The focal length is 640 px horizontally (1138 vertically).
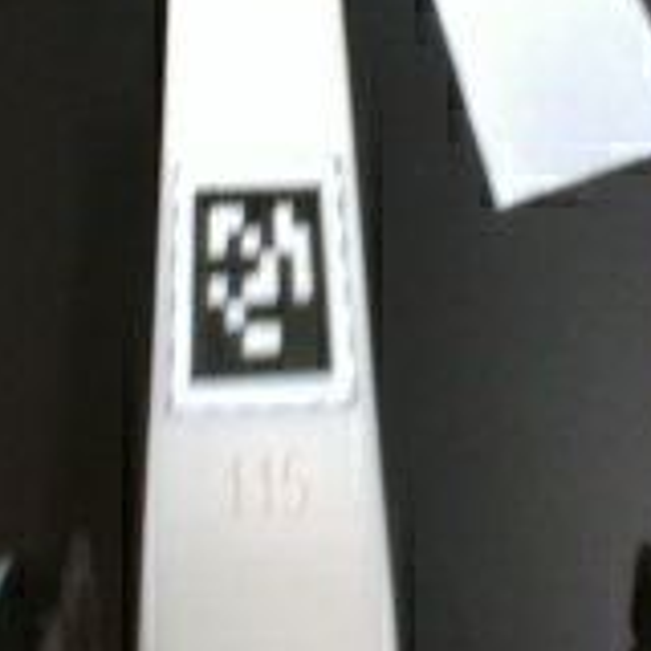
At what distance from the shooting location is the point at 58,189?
0.136 m

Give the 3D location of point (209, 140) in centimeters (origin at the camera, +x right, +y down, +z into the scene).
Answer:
(-1.9, -1.7, 10.3)

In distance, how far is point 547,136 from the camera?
0.150m

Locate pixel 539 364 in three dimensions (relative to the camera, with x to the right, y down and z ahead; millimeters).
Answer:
(43, 4, 130)

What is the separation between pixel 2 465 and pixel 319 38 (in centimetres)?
7.1

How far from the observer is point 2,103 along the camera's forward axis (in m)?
0.142

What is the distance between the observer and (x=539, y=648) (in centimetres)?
11.2

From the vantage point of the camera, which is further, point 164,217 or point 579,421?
point 579,421

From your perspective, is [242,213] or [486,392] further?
[486,392]

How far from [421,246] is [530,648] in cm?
5.0

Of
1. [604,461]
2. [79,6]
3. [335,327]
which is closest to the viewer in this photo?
[335,327]

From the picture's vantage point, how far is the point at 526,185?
144 mm

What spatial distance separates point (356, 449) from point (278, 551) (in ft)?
0.043

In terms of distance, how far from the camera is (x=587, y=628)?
0.375 feet

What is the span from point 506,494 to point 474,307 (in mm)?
24

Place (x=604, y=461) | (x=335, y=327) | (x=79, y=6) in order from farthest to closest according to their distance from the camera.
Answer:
1. (x=79, y=6)
2. (x=604, y=461)
3. (x=335, y=327)

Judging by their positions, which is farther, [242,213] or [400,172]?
[400,172]

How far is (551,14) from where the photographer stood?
0.162 m

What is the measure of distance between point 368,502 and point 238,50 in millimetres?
51

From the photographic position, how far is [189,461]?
86 mm

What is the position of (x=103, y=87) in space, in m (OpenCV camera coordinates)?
(-0.050, -0.031, 0.145)

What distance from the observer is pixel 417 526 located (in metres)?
0.118

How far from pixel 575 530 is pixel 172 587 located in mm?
76
